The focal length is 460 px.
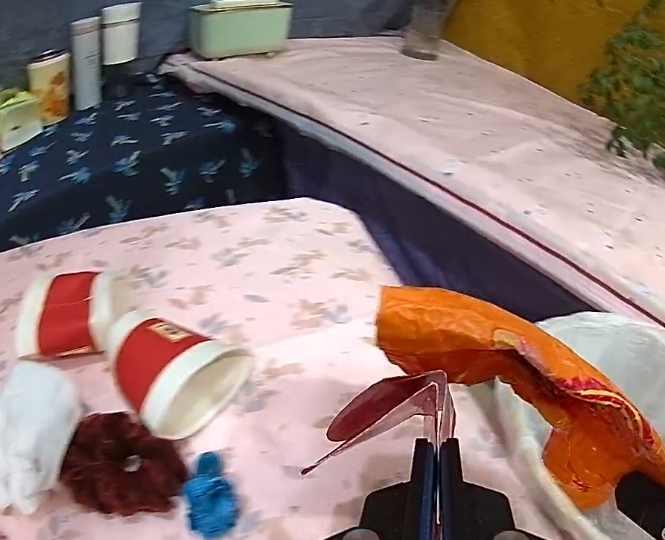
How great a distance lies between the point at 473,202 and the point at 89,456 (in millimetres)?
421

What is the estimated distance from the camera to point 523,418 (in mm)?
270

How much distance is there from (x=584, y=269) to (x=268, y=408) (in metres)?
0.318

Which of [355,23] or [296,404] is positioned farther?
[355,23]

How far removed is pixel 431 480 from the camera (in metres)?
0.096

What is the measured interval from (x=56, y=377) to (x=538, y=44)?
1159 mm

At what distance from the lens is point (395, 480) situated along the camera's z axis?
25.0 centimetres

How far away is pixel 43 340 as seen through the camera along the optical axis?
282 mm

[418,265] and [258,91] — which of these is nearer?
[258,91]

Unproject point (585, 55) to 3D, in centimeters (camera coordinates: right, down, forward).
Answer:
(55.0, -52.8, 87.1)

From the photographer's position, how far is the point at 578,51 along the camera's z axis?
882 mm

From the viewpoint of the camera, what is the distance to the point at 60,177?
59.0 cm

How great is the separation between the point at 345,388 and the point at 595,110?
955 mm

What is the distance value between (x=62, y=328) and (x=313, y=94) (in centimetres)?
49.1

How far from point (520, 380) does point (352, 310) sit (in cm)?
23.1

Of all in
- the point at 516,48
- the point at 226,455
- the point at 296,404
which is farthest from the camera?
the point at 516,48

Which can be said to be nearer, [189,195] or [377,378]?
[377,378]

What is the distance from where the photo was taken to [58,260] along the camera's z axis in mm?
389

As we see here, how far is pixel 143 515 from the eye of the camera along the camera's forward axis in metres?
0.222

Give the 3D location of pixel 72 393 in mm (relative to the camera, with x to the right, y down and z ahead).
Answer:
(-172, 70, 254)

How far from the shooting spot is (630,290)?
1.196 ft

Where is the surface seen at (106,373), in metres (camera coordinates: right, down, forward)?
(-0.168, 0.067, 0.300)

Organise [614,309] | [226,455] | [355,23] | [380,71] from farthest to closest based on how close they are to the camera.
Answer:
[355,23] → [380,71] → [614,309] → [226,455]
